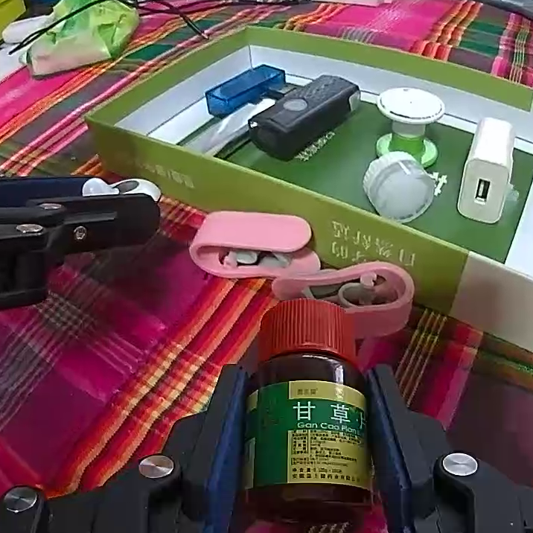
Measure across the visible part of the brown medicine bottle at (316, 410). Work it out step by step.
Physical size: about 2.9 cm
Endpoints: (247, 410), (366, 410)
Apparent size = 366 - 247 = 119 px
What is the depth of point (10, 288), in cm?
9.3
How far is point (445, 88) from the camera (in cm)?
25.1
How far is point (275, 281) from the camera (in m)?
0.169
